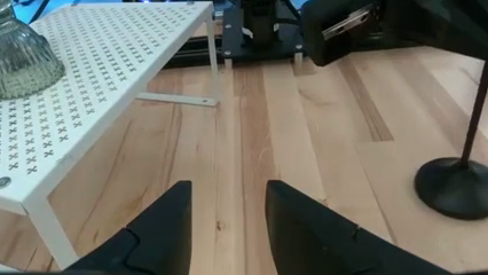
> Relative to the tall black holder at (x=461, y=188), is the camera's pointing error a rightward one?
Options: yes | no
no
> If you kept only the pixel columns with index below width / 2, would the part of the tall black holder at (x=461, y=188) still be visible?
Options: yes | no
no
